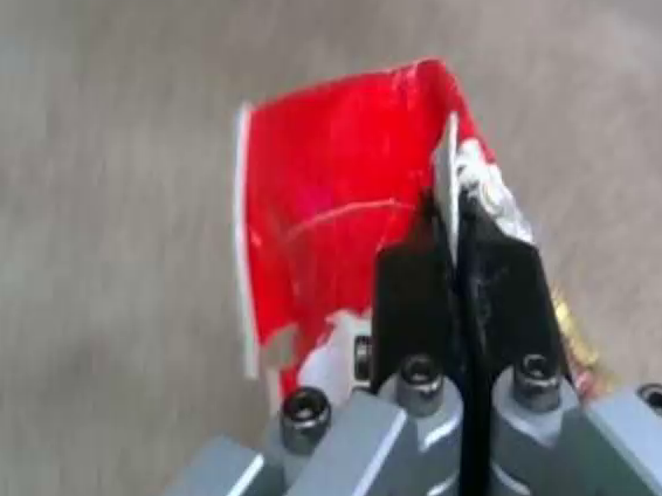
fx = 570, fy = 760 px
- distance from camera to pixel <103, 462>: 231 mm
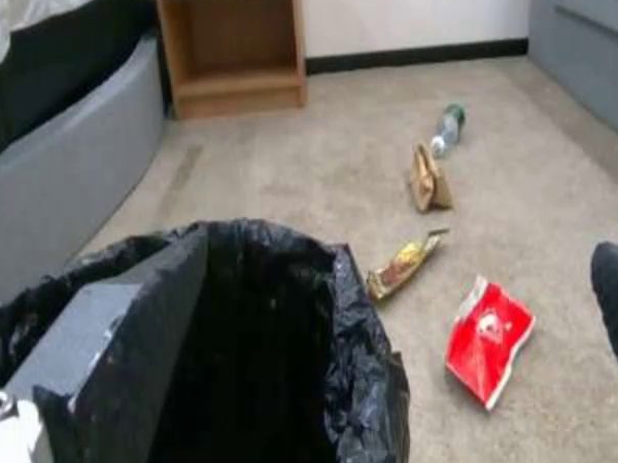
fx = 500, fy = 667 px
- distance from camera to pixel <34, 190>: 920 mm
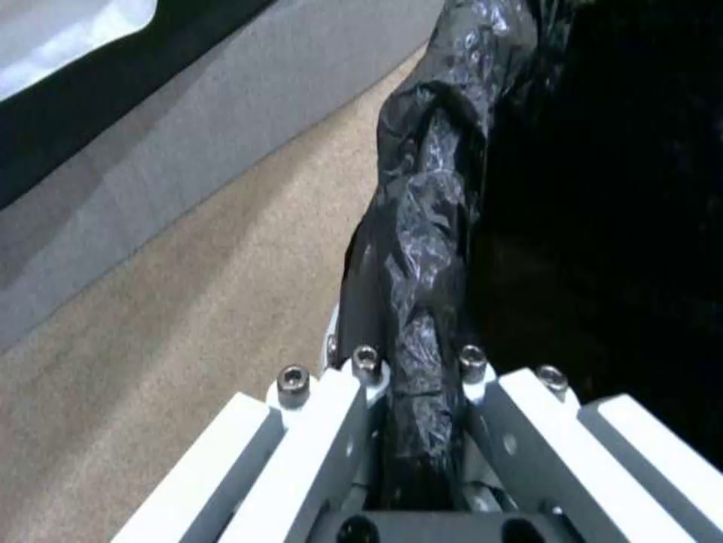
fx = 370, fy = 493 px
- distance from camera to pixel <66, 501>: 374 mm
